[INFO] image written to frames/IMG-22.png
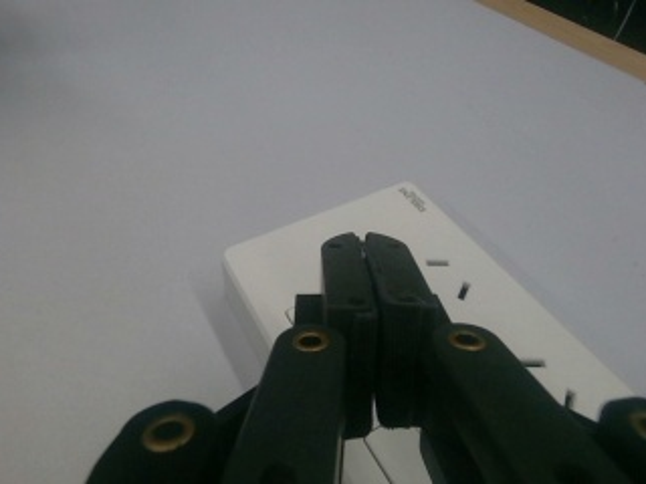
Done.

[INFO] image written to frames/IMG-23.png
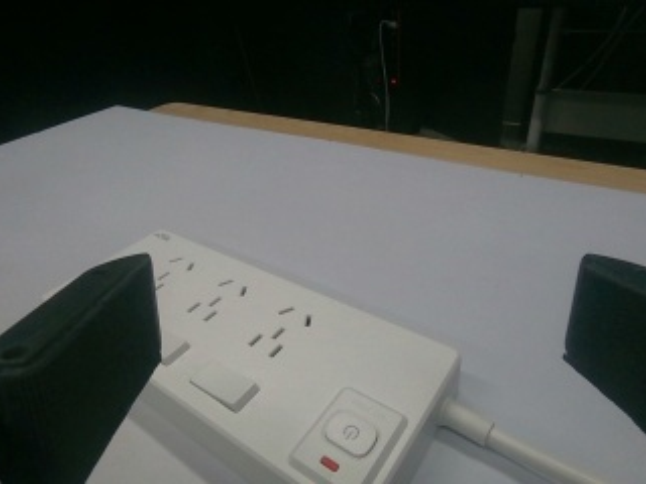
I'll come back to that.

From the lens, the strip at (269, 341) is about 207 mm away.
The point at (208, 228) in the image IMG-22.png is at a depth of 196 mm.
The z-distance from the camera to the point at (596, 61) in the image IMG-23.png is 1692 mm.
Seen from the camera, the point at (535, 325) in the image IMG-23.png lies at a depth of 240 mm.
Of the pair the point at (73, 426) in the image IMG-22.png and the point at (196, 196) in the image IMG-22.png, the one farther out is the point at (196, 196) in the image IMG-22.png.
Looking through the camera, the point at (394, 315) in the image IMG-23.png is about 253 mm away.
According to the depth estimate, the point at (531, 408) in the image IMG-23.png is 199 mm from the camera.
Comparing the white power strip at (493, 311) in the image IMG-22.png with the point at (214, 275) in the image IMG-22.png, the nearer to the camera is the white power strip at (493, 311) in the image IMG-22.png.
